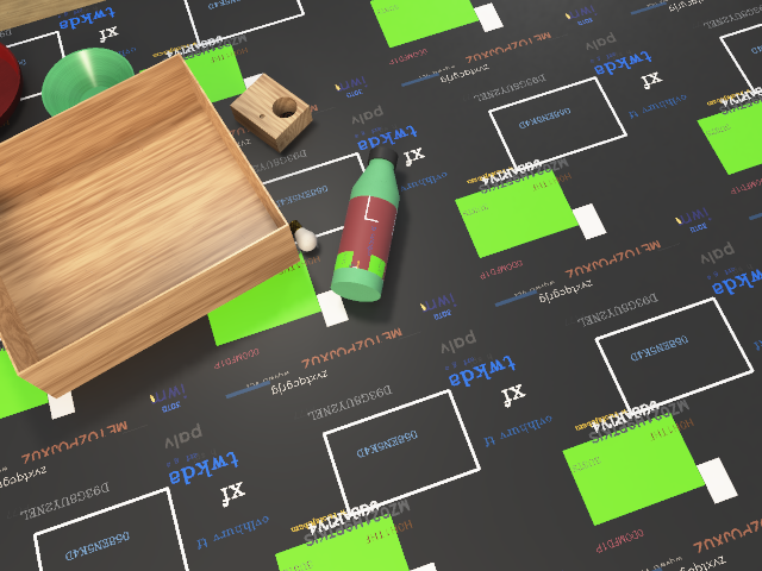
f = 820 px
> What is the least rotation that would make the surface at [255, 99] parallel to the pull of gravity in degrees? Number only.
90
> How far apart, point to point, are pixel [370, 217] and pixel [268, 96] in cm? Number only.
19.3
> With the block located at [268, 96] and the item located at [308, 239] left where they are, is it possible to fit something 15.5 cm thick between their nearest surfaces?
no
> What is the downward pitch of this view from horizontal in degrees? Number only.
68
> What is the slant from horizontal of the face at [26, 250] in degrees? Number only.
0
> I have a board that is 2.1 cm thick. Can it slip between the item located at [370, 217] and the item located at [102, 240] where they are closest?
yes
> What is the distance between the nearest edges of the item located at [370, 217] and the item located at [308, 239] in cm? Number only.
2.8
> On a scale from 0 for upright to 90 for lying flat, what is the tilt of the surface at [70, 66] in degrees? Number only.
42
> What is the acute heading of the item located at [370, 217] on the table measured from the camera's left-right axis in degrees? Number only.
80
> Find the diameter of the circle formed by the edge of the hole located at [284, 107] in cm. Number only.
2.7
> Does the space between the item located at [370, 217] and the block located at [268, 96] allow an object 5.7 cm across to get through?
yes
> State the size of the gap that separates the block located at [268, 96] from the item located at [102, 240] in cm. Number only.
2.2
